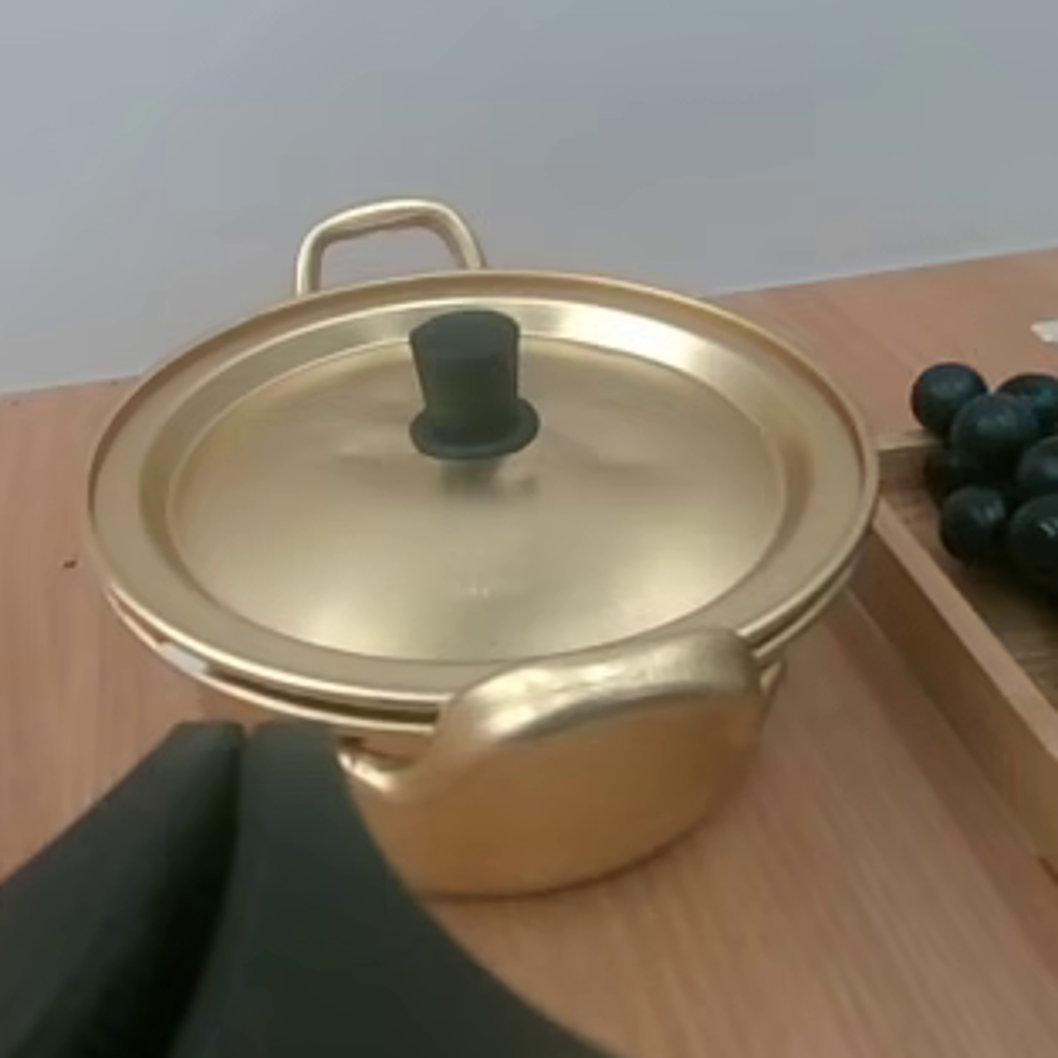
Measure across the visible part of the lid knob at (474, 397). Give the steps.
Actual size: about 3.0 cm
Edges: (474, 312), (474, 458)
Size in pixels = 458 - 312 = 146 px
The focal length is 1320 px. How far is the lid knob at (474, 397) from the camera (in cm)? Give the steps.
Depth = focal length * actual size / size in pixels = 1320 * 3.0 / 146 = 27.1 cm
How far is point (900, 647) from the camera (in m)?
0.327
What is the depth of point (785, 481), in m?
0.276
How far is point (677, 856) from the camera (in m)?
0.282
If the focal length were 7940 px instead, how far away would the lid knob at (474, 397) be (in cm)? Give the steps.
Depth = focal length * actual size / size in pixels = 7940 * 3.0 / 146 = 163.2 cm
